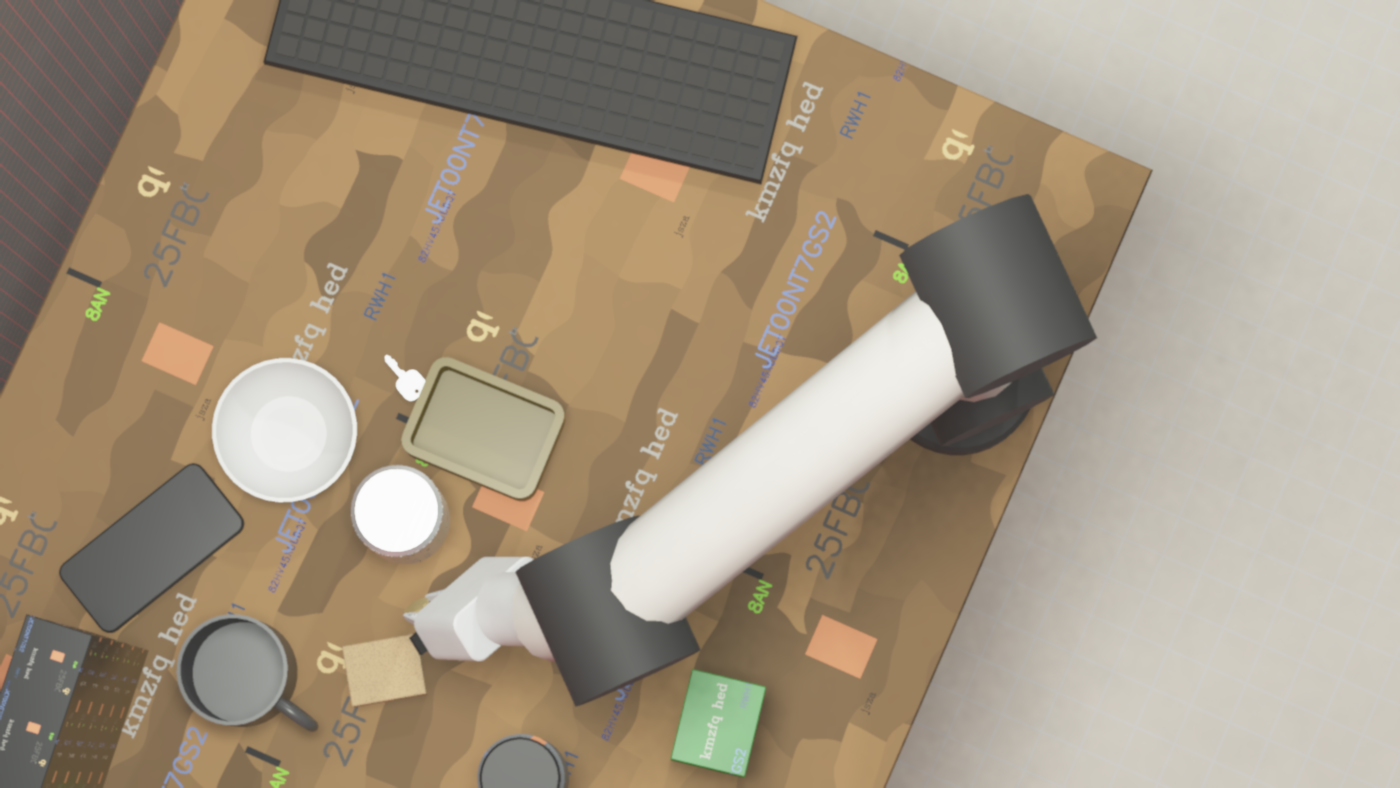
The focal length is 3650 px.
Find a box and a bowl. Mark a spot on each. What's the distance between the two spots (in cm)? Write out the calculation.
Box: pixel (718, 723), depth: about 291.6 cm
Bowl: pixel (284, 430), depth: about 306.1 cm
Difference in the image plane: about 43.1 cm
Depth difference = 306.1 - 291.6 = 14.5 cm
Total distance = sqrt(difference in the image plane^2 + depth difference^2) = sqrt(43.1^2 + 14.5^2) = 45.5 cm
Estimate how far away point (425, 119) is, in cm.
309.4
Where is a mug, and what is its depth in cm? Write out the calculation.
Pixel: (240, 673)
Edge pixels: (177, 666), (297, 674)
Span in pixels = sqrt((297 - 177)^2 + (674 - 666)^2) = 120 px
Real span: about 10.1 cm
Depth = focal length * real span / span in pixels = 3650 * 10.1 / 120 = 307.2 cm
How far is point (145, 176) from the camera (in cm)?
308.7
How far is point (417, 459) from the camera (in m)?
3.06
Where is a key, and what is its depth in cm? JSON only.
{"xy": [407, 380], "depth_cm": 306.7}
